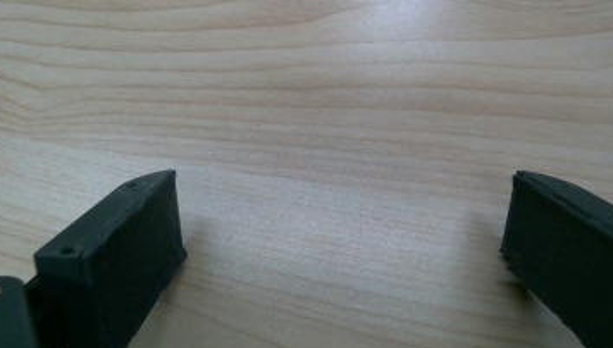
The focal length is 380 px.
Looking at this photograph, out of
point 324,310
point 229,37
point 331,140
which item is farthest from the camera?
point 229,37

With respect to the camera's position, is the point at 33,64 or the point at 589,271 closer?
the point at 589,271

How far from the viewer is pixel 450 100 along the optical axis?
4.90 inches

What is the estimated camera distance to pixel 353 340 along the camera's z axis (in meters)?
0.092

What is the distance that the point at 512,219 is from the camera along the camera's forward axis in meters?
0.085

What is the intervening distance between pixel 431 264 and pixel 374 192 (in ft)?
0.083

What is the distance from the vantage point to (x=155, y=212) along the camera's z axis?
0.077 meters

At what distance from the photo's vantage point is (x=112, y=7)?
0.146 metres

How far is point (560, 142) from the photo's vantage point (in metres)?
0.117

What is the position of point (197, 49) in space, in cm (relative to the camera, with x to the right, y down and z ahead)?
(-4.0, -4.6, 13.6)

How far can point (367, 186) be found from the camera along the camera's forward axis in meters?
0.111

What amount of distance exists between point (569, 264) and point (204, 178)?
92 mm

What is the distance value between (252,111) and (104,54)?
0.061m

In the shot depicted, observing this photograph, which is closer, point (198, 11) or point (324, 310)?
point (324, 310)

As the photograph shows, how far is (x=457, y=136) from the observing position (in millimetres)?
118

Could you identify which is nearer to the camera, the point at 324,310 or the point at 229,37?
the point at 324,310

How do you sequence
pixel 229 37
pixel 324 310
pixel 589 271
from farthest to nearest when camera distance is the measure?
pixel 229 37, pixel 324 310, pixel 589 271

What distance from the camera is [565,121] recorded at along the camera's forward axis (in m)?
0.120

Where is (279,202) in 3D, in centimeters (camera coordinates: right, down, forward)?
(-0.8, 0.8, 10.9)

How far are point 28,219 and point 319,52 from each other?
0.105 meters

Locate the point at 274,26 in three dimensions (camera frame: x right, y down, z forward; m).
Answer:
(-0.012, -0.056, 0.140)

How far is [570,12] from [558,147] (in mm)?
65

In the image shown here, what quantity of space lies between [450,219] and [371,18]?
8.3 cm
